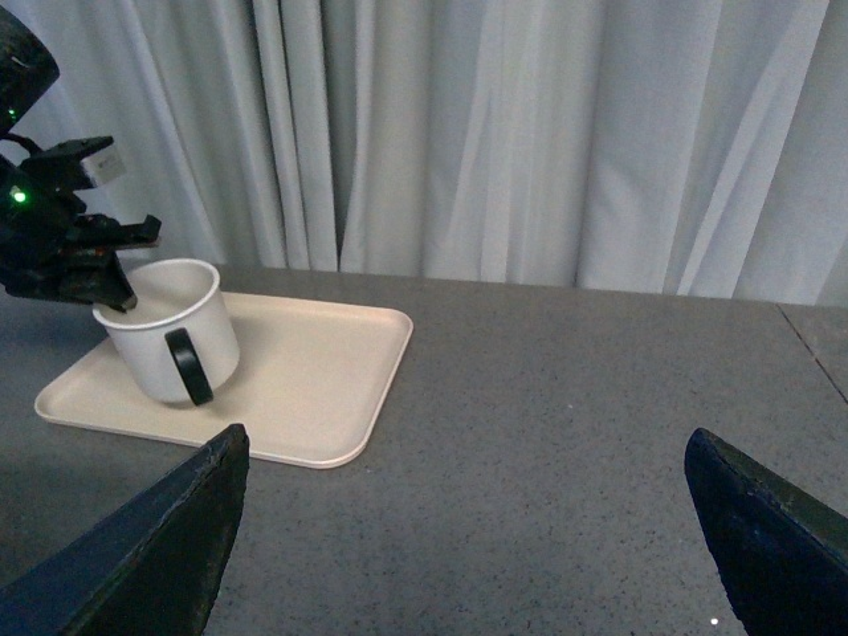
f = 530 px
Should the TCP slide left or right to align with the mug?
Left.
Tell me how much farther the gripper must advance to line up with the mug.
10.4 inches.
